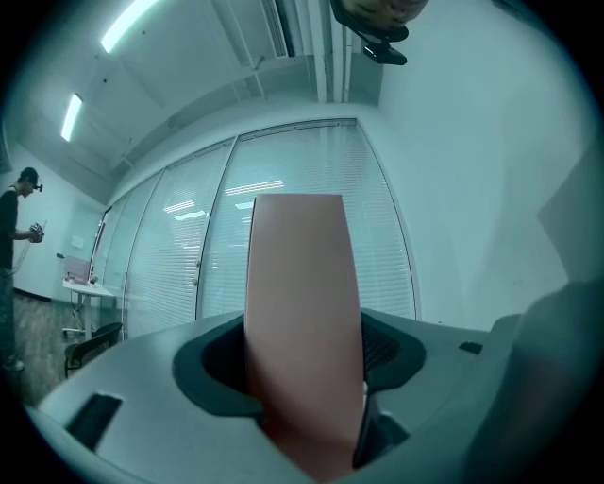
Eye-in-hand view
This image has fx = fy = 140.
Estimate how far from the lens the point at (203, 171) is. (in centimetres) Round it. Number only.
102
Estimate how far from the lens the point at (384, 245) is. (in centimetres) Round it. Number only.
62
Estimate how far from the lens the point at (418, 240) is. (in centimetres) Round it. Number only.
58
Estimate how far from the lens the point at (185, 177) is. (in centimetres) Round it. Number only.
106
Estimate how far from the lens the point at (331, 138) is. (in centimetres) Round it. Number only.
92
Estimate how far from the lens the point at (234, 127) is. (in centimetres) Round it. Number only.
116
